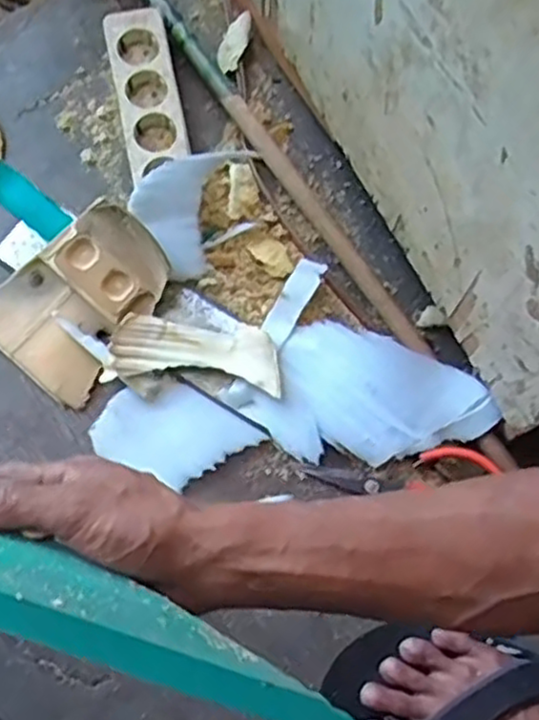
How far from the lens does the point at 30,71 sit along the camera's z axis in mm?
703

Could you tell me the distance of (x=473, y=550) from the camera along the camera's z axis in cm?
36.1

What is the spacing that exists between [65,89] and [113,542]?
51.1cm

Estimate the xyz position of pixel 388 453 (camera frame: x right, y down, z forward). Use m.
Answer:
(0.098, 0.077, 0.603)

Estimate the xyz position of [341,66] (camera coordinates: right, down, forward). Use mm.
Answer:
(55, -226, 584)

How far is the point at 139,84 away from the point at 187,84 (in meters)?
0.058

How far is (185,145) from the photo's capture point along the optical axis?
653 millimetres

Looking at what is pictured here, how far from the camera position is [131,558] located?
1.133 ft

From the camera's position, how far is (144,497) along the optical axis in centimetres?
35.8

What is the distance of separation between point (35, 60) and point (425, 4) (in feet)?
1.365

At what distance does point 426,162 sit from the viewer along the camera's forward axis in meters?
0.526

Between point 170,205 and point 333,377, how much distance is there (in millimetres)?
198

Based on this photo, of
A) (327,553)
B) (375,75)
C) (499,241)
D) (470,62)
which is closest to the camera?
(327,553)

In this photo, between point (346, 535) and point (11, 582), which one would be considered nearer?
point (11, 582)

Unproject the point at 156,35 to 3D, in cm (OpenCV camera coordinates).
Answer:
(-10.2, -29.2, 67.7)

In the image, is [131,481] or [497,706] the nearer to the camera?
[131,481]

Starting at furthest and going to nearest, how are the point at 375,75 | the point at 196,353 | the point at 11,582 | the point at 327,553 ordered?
the point at 196,353 > the point at 375,75 > the point at 327,553 > the point at 11,582

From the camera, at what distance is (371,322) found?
2.149ft

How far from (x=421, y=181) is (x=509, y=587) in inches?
11.96

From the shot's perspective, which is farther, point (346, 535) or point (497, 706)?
point (497, 706)

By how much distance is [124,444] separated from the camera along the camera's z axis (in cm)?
60.1

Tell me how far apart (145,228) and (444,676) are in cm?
42.7

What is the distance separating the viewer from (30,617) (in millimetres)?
305
